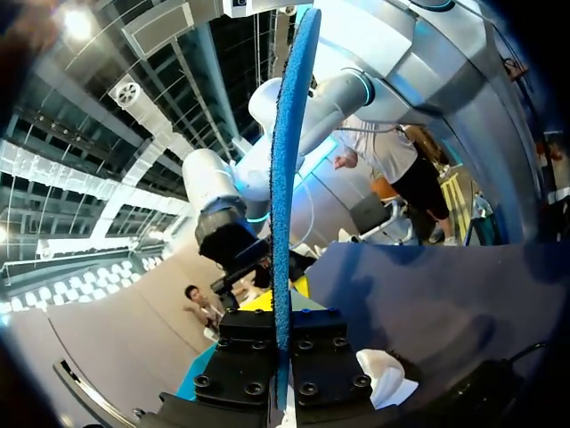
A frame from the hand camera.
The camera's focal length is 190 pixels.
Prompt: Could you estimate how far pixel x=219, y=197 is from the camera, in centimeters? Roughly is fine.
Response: Roughly 29 cm.

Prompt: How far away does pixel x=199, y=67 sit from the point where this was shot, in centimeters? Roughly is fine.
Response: Depth: 338 cm.

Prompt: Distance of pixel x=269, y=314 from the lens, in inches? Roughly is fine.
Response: Looks like 3 in.

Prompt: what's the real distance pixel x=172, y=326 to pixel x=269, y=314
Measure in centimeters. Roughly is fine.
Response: Roughly 259 cm.

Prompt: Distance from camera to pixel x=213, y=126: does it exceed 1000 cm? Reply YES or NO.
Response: NO

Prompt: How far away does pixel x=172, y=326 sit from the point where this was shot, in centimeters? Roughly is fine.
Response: About 181 cm from the camera.

